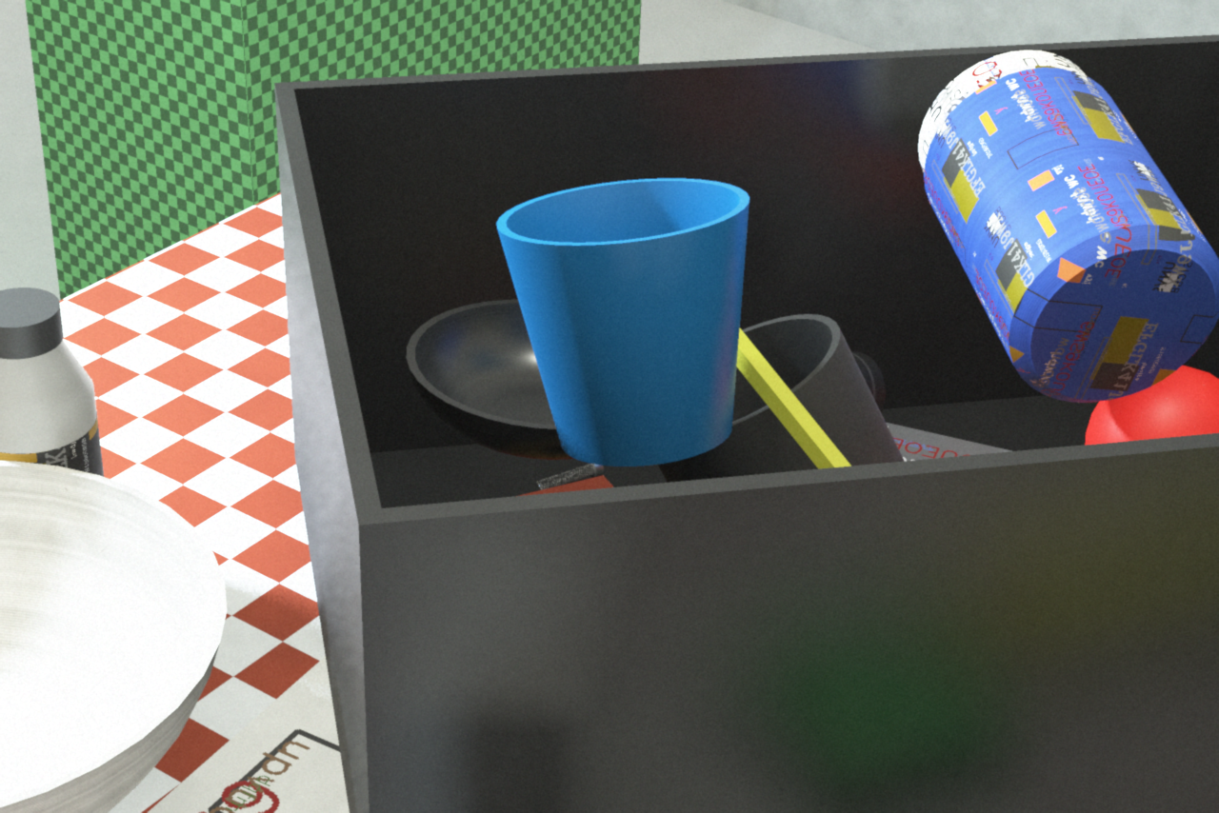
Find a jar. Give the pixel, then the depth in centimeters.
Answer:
[1067,228], 73.3 centimeters

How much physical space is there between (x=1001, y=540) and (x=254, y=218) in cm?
57.9

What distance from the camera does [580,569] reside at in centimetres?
57.9

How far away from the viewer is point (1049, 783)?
0.661 meters

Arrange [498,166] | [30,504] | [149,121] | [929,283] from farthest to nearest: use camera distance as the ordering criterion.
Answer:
[149,121] → [929,283] → [498,166] → [30,504]

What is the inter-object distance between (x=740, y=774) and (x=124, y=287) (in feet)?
1.647

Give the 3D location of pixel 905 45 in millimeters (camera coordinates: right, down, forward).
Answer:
(494, -604, 3523)

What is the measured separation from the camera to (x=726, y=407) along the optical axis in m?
0.666

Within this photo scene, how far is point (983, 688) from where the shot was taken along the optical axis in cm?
63.4

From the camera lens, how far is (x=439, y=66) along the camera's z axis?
251.1cm

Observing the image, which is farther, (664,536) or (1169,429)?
(1169,429)

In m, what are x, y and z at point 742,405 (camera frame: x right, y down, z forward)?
(0.049, -0.001, 0.782)

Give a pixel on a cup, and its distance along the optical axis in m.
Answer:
[633,313], 0.632 m

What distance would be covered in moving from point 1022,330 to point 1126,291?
0.125ft

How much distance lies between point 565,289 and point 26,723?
0.261 metres

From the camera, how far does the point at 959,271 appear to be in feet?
2.977

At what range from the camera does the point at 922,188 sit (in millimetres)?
882

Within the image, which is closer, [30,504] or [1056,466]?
[1056,466]

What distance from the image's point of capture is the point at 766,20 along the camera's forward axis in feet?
12.026
